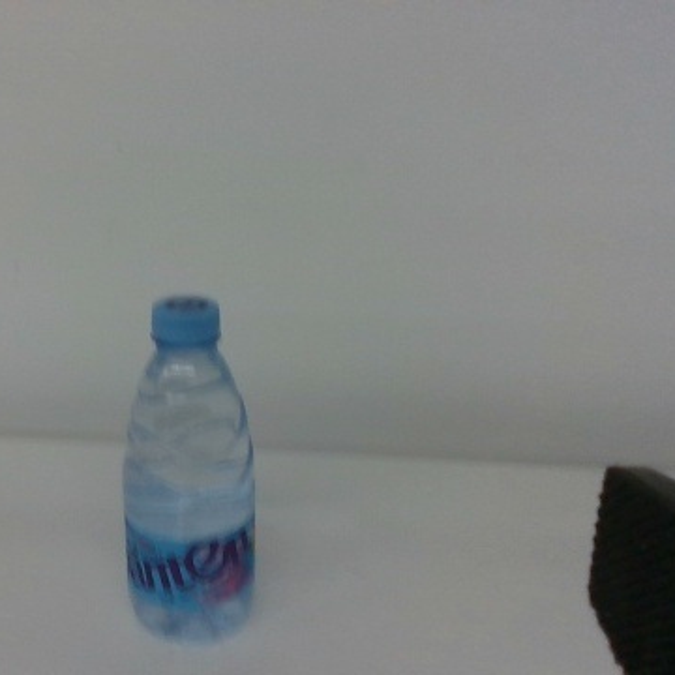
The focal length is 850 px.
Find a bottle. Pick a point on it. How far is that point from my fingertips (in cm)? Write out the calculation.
Where the fingertips would meet: pixel (273, 570), depth ≈ 11.9 cm
Bottle: pixel (190, 490), depth ≈ 37.9 cm
Ahead = object depth - fingertip depth = 37.9 - 11.9 = 26.0 cm
Right of the fingertips ≈ -2.1 cm
Down from the fingertips ≈ 3.4 cm
Distance = √(ahead² + right² + down²) = √(26.0² + (-2.1)² + 3.4²) = 26.3 cm
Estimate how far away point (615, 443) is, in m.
0.637
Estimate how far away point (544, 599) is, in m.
0.453
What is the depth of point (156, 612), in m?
0.406
